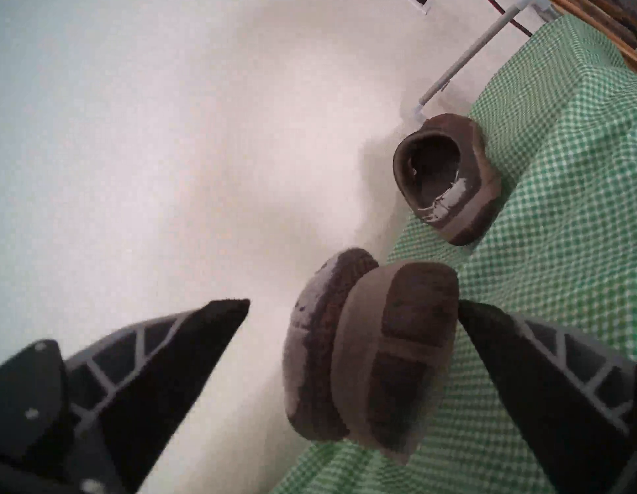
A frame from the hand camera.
[request] What's the camera's distance to the spot at pixel (x=556, y=320) (inches)?
[reply] The camera sees the spot at pixel (x=556, y=320) at a depth of 6.3 inches.
[request] Distance of the spot at pixel (x=401, y=77) relative to the spot at pixel (x=556, y=320) (inches)?
[reply] The distance from the spot at pixel (x=556, y=320) to the spot at pixel (x=401, y=77) is 23.8 inches.
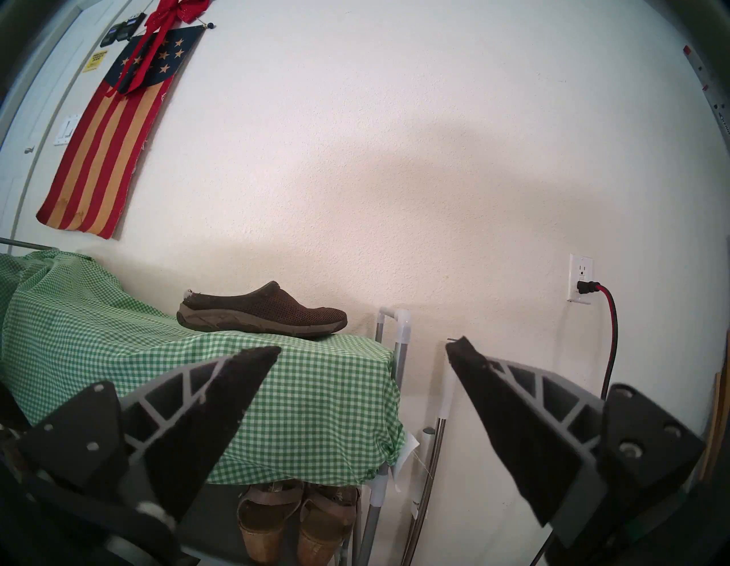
[request] What's the camera's distance to the spot at pixel (x=93, y=261) (inches)?
[reply] The camera sees the spot at pixel (x=93, y=261) at a depth of 22.3 inches.
[request] Distance of the spot at pixel (x=396, y=487) relative to the spot at pixel (x=373, y=467) (inches)?
[reply] The distance from the spot at pixel (x=373, y=467) to the spot at pixel (x=396, y=487) is 13.9 inches.
